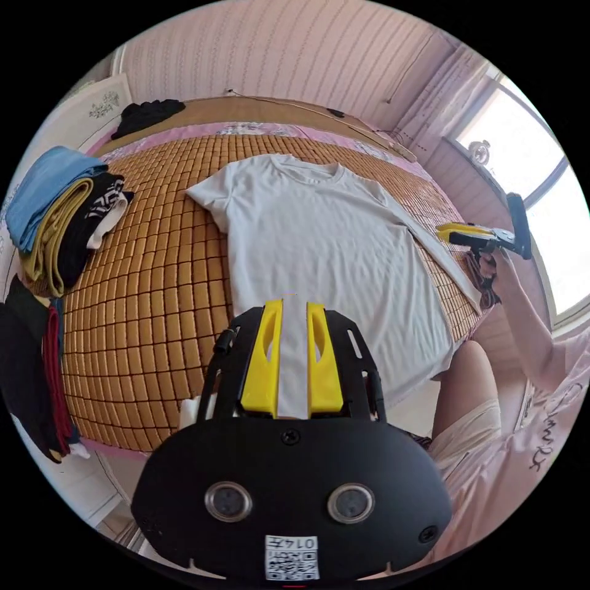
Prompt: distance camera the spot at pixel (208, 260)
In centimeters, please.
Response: 24.8 cm

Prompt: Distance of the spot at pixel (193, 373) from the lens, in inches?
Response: 7.6 in

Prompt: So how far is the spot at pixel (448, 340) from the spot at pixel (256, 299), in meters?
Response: 0.453 m

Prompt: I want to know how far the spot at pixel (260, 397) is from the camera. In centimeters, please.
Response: 6.2 cm

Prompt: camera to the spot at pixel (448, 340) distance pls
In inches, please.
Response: 12.7 in

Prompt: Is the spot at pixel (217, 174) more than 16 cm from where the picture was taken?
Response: yes

